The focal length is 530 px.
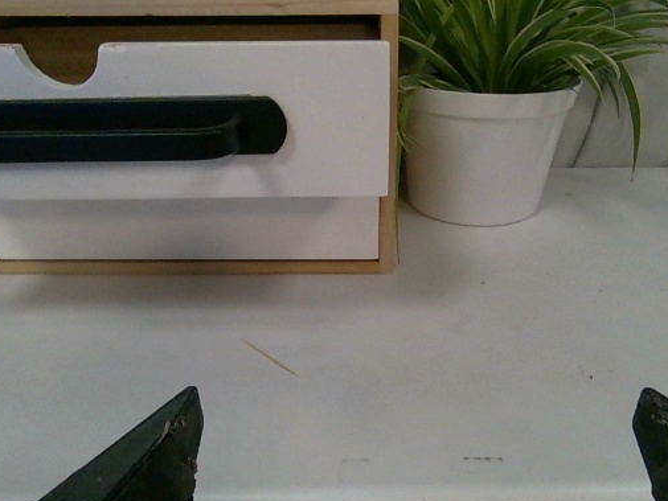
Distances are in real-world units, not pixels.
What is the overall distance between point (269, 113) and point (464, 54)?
29.4 centimetres

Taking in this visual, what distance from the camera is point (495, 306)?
0.40m

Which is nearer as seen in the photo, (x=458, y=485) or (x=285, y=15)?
(x=458, y=485)

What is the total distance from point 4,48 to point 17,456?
0.22 m

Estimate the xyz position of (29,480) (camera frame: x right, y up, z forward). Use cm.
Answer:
(-16.0, -12.2, 27.8)

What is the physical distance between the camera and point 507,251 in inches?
18.77

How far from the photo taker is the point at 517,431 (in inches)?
11.29

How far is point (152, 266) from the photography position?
1.501ft

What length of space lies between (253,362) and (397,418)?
10.7 cm

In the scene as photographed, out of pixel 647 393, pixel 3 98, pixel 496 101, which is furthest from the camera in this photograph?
pixel 496 101

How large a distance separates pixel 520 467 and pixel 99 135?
268 mm

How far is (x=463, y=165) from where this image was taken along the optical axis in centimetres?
48.8

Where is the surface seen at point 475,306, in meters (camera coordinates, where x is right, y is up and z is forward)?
(0.109, -0.043, 0.400)

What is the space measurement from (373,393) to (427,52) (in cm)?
30.3

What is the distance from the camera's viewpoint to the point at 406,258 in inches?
18.63

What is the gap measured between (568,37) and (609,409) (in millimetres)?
306

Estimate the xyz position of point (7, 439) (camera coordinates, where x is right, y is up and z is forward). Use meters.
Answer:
(-0.188, -0.109, 0.305)

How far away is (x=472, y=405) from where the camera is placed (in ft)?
1.01

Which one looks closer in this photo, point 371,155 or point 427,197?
point 371,155

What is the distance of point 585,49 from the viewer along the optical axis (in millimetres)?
407

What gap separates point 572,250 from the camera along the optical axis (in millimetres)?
474

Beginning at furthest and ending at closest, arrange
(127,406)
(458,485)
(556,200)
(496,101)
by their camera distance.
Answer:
(556,200), (496,101), (127,406), (458,485)

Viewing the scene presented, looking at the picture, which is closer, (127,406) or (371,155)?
(371,155)
